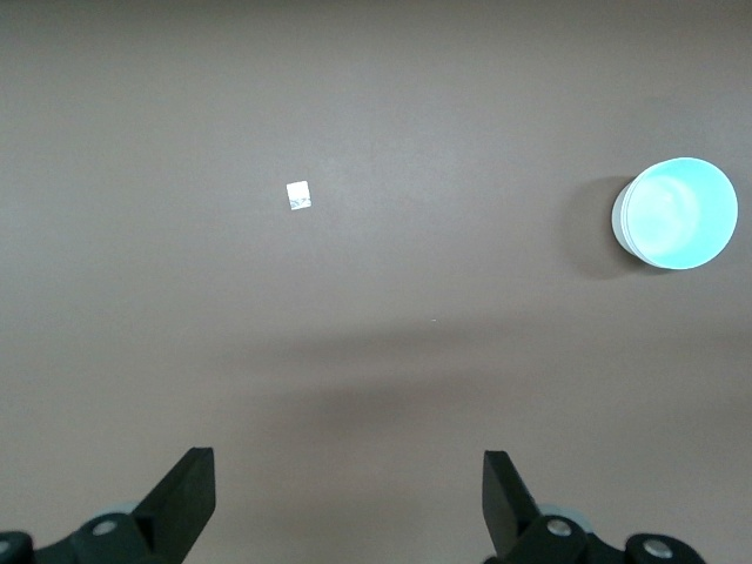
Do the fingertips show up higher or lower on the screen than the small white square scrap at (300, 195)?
Lower.
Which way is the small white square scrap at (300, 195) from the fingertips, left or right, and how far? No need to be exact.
Left by 8 centimeters.
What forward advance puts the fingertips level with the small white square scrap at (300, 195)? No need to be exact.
38 centimeters.
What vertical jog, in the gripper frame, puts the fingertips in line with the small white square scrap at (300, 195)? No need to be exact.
Up by 14 centimeters.
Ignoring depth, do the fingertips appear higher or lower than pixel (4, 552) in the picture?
Higher.
